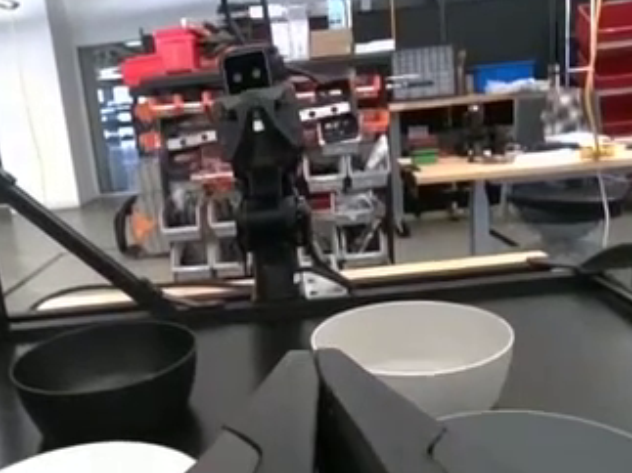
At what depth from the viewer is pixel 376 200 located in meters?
2.628

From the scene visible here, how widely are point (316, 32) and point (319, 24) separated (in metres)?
0.199

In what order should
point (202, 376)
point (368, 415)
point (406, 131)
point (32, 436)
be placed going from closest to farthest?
point (368, 415), point (32, 436), point (202, 376), point (406, 131)

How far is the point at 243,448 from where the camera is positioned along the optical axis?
6.8 centimetres

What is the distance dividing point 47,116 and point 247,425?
542.3cm

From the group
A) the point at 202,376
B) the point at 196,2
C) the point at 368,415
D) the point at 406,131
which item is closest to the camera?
the point at 368,415

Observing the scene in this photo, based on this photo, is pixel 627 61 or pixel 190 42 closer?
pixel 190 42

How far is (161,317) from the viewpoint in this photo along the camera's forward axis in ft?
2.489

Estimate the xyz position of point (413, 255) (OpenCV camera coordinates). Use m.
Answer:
(0.509, 0.103, 3.448)

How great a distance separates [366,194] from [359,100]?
0.446m

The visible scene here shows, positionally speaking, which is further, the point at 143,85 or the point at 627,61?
the point at 627,61

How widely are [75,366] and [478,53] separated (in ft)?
13.916

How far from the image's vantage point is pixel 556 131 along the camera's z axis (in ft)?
10.747

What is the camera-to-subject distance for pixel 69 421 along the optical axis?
46.6cm

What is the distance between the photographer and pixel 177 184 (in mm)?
2414

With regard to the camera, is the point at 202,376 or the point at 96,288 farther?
the point at 96,288

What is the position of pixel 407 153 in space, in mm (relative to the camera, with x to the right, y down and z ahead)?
(416, -382, 3029)

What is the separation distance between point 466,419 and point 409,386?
0.228 feet

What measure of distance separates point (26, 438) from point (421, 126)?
125.43 inches

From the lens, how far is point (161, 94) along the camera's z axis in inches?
92.89

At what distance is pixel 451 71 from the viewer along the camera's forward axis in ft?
12.538

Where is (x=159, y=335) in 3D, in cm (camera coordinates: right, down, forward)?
(-15.1, 9.5, 59.5)

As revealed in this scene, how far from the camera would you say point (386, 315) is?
23.53 inches
